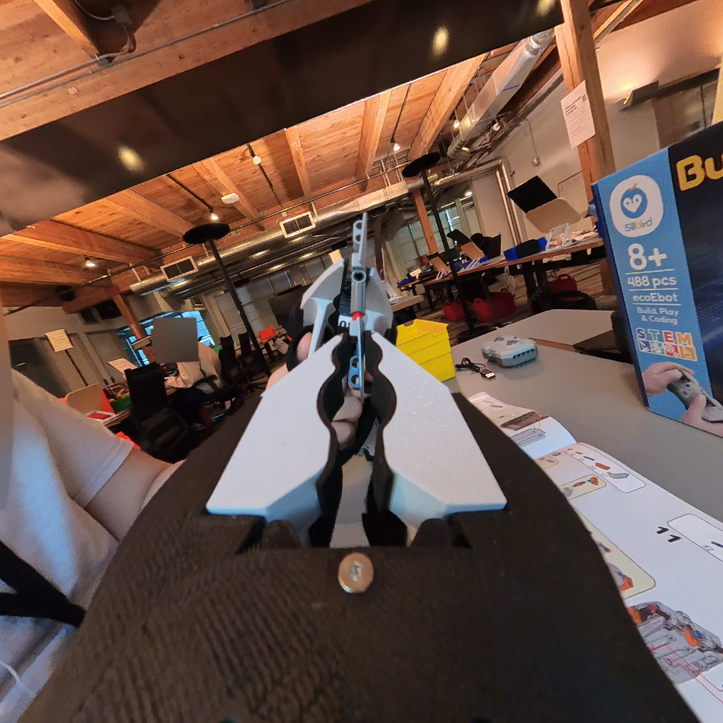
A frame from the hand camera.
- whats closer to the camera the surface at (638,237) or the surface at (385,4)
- The surface at (638,237)
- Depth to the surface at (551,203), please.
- Approximately 2.11 metres
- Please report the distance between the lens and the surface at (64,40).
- Approximately 2.24 metres
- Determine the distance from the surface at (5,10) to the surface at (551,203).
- Approximately 3.92 metres
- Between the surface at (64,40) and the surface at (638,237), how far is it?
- Approximately 3.88 metres
